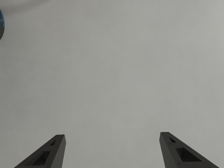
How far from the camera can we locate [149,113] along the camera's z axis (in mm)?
282

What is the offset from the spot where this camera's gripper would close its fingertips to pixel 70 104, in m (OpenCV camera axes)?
(-0.066, 0.007, 0.203)

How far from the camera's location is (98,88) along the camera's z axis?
0.28 m

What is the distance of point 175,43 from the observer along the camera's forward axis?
25.0cm

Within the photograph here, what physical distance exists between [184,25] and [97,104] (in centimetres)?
16.6

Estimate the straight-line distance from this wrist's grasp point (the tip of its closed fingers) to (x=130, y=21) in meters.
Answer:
0.20

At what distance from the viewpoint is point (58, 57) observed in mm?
276

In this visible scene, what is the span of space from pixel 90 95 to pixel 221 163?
0.753 ft

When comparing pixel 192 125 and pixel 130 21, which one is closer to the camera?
pixel 130 21

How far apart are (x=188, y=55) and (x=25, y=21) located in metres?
0.23

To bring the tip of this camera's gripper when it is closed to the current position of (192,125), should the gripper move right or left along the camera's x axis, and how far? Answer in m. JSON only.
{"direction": "right", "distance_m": 0.120}

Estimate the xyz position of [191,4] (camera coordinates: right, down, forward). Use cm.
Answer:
(10.1, -10.1, 23.6)

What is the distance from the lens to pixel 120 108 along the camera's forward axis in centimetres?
28.5

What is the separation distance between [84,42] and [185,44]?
0.455 ft

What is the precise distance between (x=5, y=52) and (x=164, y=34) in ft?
0.78

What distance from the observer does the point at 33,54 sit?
0.28 metres

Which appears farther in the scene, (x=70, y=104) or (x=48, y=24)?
(x=70, y=104)

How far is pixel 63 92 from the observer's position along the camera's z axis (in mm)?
290

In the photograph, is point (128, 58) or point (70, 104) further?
point (70, 104)

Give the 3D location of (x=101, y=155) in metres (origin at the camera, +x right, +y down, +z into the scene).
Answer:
(-0.017, 0.120, 0.312)

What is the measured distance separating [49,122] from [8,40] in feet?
0.46

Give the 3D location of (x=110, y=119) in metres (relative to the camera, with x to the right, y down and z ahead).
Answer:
(-0.002, 0.055, 0.292)

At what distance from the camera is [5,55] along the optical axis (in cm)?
28.5

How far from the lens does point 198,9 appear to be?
0.24m
